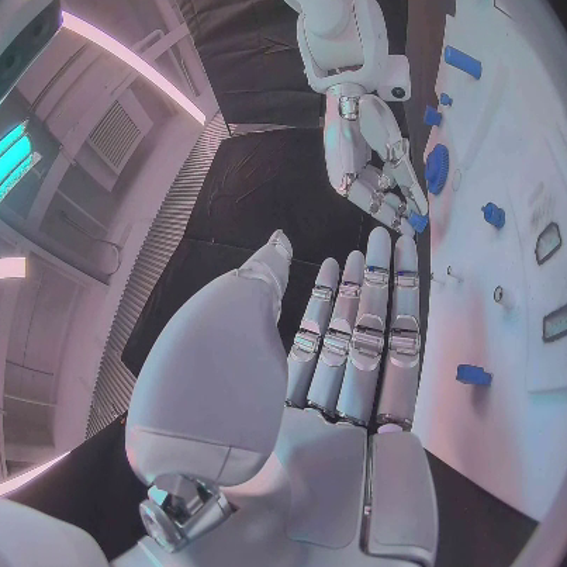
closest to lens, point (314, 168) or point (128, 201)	point (314, 168)
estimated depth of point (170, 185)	60 inches
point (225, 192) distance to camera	44 inches
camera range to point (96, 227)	47 inches
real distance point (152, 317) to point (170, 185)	44 inches
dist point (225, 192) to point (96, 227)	52 inches
